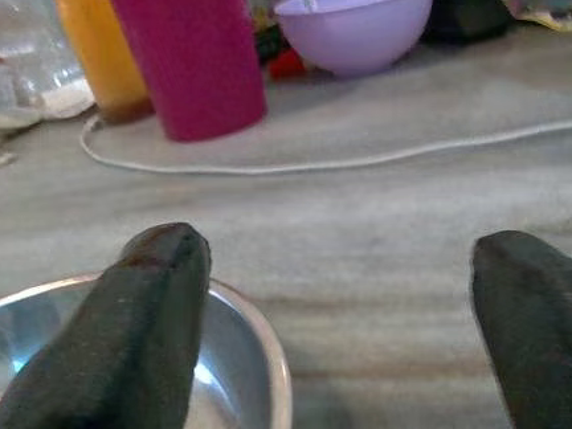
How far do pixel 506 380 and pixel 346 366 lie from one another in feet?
0.250

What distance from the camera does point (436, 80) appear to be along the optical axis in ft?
1.247

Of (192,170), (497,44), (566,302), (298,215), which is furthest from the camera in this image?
(497,44)

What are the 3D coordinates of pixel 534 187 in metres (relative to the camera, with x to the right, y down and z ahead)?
(0.104, -0.011, 0.219)

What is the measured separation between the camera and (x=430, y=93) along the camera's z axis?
35.8cm

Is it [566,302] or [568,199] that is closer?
[566,302]

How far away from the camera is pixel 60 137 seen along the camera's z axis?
47.8 centimetres

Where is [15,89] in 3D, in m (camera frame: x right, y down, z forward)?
(-0.278, -0.129, 0.579)

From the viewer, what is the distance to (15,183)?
0.397 metres

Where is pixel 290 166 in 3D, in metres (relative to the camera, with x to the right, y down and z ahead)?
(0.003, -0.026, 0.298)

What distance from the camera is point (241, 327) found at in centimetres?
15.0

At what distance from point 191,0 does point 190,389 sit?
1.018ft

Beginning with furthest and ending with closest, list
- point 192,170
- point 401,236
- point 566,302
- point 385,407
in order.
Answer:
1. point 192,170
2. point 401,236
3. point 385,407
4. point 566,302

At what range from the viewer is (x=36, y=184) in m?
0.382

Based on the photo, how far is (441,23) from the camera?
0.436 m

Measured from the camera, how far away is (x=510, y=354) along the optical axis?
0.259ft

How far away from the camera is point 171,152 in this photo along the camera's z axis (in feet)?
1.238

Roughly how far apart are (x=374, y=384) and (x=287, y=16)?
1.152 ft

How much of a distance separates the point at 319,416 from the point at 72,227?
0.677 feet

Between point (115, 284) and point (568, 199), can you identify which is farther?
point (568, 199)

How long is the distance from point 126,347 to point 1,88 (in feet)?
1.966

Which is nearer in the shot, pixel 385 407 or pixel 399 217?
pixel 385 407

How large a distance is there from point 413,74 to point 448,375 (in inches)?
11.91
